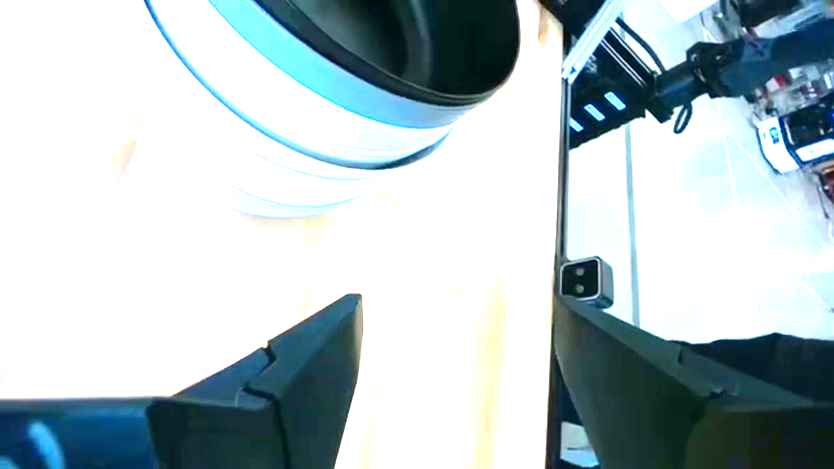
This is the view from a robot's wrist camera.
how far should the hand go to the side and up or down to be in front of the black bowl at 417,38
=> 0.01 meters left, 0.09 meters up.
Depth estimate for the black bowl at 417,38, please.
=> 0.29 meters.
